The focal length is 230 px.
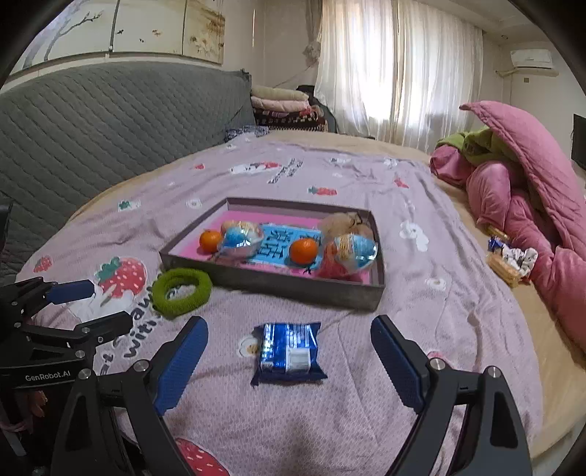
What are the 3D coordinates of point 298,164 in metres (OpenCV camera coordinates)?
(0.025, -0.313, 0.727)

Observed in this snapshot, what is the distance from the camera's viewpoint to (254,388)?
17.7 cm

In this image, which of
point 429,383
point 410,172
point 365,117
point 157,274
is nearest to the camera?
point 429,383

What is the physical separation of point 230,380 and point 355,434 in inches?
4.79

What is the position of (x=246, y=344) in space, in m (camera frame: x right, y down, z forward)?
(-0.046, 0.091, 0.217)

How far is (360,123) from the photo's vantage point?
7.536 ft

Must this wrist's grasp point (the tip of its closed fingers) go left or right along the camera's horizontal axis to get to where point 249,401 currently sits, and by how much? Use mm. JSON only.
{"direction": "left", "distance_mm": 37}

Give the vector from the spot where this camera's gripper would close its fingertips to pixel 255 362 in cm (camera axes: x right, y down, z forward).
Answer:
(-3.5, 6.5, 6.9)

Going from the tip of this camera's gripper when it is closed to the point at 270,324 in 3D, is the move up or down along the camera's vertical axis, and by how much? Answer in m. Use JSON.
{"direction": "down", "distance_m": 0.030}

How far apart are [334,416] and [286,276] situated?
0.507 ft

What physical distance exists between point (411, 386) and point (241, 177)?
2.122ft

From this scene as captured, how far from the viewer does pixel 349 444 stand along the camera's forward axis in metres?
0.130

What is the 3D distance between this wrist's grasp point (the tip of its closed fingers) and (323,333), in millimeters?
114

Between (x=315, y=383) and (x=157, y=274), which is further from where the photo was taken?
(x=157, y=274)

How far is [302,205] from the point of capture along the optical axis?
1.444 ft

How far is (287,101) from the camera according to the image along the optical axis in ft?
5.396

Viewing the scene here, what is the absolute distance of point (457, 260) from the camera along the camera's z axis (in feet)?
1.090

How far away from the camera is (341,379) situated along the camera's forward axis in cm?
18.5

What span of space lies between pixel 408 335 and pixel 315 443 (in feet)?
0.504

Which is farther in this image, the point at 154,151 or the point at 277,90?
the point at 277,90

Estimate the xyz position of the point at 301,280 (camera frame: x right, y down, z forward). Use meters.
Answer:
(0.011, 0.027, 0.248)

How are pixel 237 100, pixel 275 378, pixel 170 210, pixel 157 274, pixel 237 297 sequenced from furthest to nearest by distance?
pixel 237 100, pixel 170 210, pixel 157 274, pixel 237 297, pixel 275 378

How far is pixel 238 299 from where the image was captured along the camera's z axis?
260 mm

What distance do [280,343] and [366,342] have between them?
0.297 ft

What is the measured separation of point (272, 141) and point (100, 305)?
108.2cm

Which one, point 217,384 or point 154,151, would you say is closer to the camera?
point 217,384

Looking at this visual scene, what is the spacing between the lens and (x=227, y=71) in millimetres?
1351
